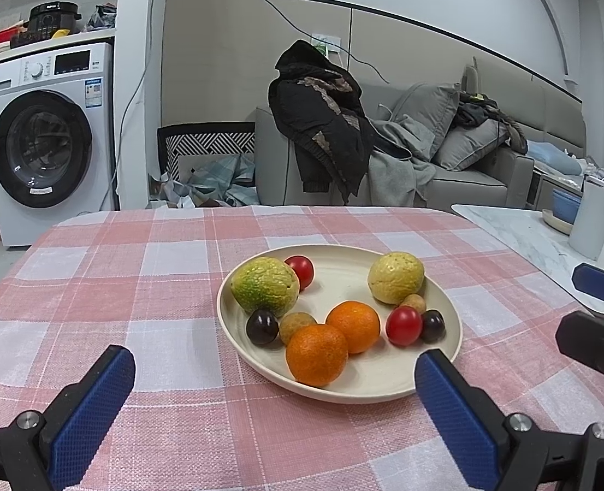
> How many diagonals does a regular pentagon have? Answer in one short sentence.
A regular pentagon has five diagonals.
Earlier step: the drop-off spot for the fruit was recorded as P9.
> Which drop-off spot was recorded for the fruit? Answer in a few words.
Spot P9
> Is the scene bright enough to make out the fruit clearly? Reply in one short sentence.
Yes, the lighting is even and the fruit is clearly visible.
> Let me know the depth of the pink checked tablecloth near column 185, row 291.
Its depth is about 333 mm.
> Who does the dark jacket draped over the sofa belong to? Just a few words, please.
Can't tell from the photo
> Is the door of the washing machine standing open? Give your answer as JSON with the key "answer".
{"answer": "no"}
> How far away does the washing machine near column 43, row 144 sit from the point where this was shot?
That's 1167 mm.
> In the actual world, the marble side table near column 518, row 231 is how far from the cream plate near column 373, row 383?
The distance is about 1000 mm.
